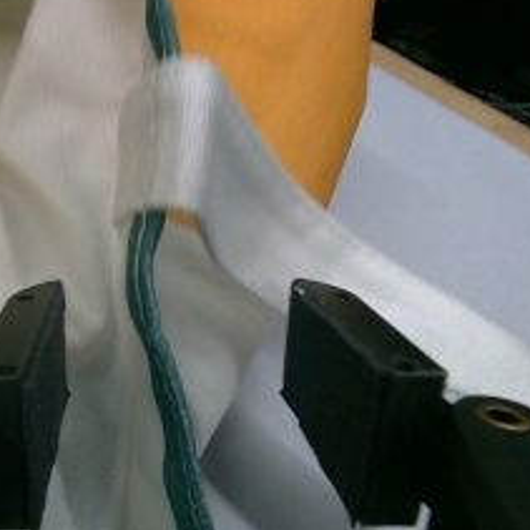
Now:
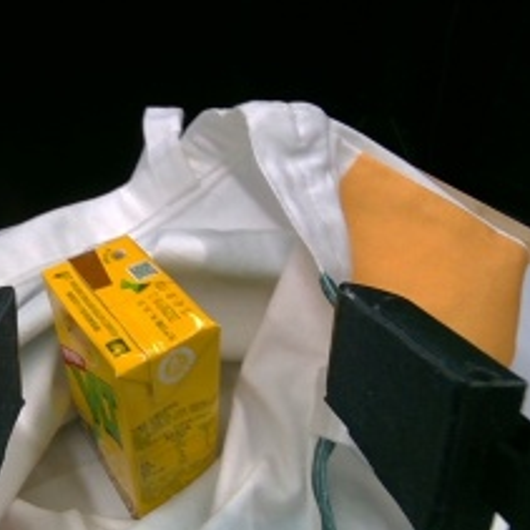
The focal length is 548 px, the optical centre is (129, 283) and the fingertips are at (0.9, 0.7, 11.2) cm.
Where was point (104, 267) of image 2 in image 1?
out of view
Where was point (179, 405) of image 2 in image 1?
out of view
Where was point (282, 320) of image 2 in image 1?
[51, 45]
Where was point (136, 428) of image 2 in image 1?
out of view
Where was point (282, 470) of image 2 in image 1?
[73, 298]
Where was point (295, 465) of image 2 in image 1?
[94, 286]
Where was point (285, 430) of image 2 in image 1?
[72, 230]
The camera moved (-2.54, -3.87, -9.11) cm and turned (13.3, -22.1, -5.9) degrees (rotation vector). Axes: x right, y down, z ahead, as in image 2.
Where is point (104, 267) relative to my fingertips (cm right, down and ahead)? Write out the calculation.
Match in image 1: out of view, so can't triangulate
Depth by eye ≈ 20.9 cm
Right of the camera = (x - centre x) × depth / focal length = (104 - 129) × 20.9 / 548 = -1.0 cm
Down from the camera = (y - centre y) × depth / focal length = (267 - 283) × 20.9 / 548 = -0.6 cm
From the fingertips = (right, down, depth) - fingertips = (-1.0, -0.6, 20.9) - (0.9, 0.7, 11.2) = (-1.9, -1.3, 9.7) cm
If I closed now, would that point be between the fingertips? no
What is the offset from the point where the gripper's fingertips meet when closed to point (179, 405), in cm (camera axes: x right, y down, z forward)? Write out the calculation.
Match in image 1: out of view, so can't triangulate
Depth by eye ≈ 19.8 cm
Right of the camera = (x - centre x) × depth / focal length = (179 - 129) × 19.8 / 548 = 1.8 cm
Down from the camera = (y - centre y) × depth / focal length = (405 - 283) × 19.8 / 548 = 4.4 cm
From the fingertips = (right, down, depth) - fingertips = (1.8, 4.4, 19.8) - (0.9, 0.7, 11.2) = (0.9, 3.7, 8.6) cm
If I closed now, would that point be between the fingertips? no
